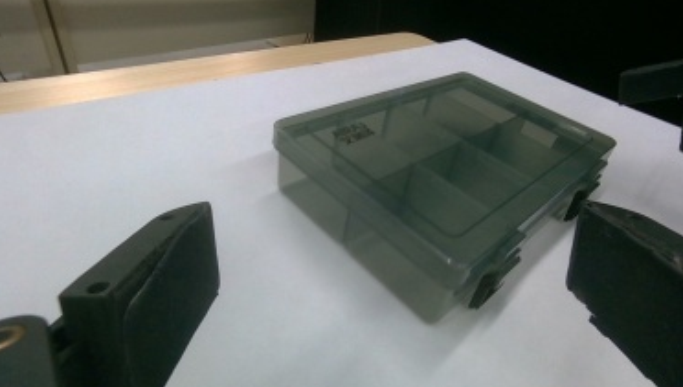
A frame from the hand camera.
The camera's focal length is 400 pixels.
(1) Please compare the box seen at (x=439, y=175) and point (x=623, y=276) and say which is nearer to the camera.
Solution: Point (x=623, y=276).
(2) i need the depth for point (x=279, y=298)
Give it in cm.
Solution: 19.0 centimetres.
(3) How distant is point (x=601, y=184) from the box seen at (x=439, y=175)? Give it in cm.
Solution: 18.8 centimetres.
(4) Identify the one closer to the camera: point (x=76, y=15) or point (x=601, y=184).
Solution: Point (x=601, y=184).
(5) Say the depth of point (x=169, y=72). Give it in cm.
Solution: 40.9 centimetres.
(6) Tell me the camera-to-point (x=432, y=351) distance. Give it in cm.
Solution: 17.9 centimetres.
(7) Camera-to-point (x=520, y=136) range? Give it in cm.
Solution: 26.8 centimetres.
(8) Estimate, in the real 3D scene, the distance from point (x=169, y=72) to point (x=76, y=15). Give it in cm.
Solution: 108.6 centimetres.
